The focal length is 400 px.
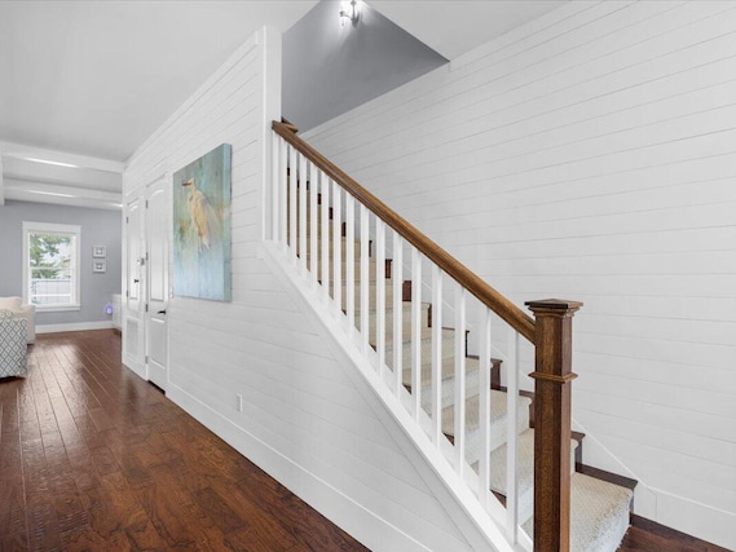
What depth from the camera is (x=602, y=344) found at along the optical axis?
221 centimetres

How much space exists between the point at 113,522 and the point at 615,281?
284cm

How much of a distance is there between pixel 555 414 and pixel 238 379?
2212mm

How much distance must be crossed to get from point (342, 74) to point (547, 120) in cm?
234

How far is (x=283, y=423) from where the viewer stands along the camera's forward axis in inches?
94.8

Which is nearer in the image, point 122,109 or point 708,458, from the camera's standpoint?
point 708,458

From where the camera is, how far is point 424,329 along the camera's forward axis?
9.27 ft

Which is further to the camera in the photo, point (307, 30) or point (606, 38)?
point (307, 30)

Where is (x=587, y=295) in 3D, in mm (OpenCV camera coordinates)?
(1204, 107, 2250)

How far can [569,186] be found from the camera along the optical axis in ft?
7.61

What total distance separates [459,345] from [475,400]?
89 centimetres

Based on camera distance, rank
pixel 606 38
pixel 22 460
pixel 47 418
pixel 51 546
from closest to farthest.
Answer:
pixel 51 546
pixel 606 38
pixel 22 460
pixel 47 418

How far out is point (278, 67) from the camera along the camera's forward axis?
8.78ft

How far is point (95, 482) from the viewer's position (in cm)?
235

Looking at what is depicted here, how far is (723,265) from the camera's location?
186 centimetres

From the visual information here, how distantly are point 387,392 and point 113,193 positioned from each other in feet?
26.2

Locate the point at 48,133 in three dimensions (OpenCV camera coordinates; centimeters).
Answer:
(-369, -164, 457)

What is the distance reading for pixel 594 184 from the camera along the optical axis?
2.23 metres

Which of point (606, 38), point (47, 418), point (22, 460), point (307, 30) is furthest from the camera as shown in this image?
point (307, 30)

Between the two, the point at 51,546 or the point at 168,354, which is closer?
the point at 51,546

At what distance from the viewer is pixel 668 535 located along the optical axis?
1.93 meters

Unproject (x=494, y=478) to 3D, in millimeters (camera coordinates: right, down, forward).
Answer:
(550, 886, 1775)

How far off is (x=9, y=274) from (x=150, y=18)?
26.5ft
